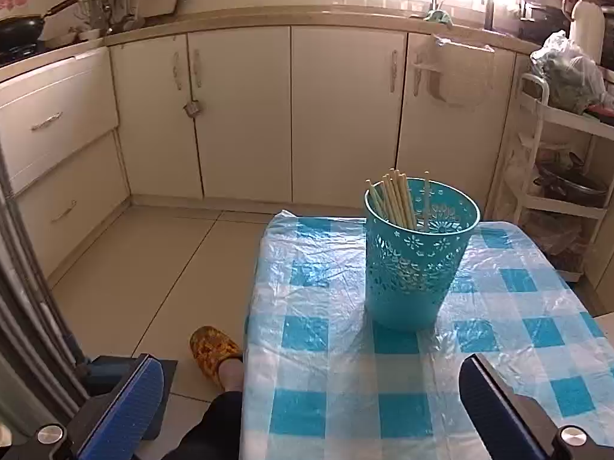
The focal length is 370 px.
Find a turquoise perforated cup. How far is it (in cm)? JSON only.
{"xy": [417, 263], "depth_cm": 37.2}
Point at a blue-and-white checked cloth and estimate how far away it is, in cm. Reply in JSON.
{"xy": [342, 434], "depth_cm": 33.4}
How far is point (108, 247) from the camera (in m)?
1.302
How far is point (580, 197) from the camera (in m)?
0.904
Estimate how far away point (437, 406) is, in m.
0.356
